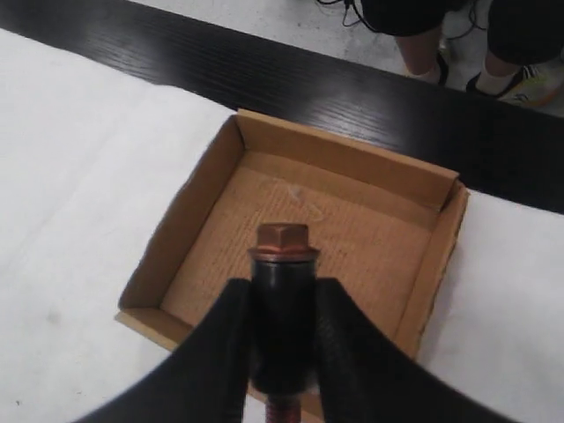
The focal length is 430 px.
What depth would a depth sensor at the camera report for the spot at pixel [359, 391]?
6.9 centimeters
What depth would a depth sensor at the camera report for the spot at pixel [483, 23]?
122.0 centimeters
What depth would a depth sensor at the camera report for the spot at pixel [39, 204]?
34.3 centimeters
What depth would a depth sensor at the camera report for the spot at pixel [286, 232]?
11.4 centimeters
What depth would a depth sensor at the camera report for the spot at pixel [108, 58]?
40.0 centimeters
What depth would a depth sensor at the camera report for the spot at pixel [510, 136]?
30.3 centimeters
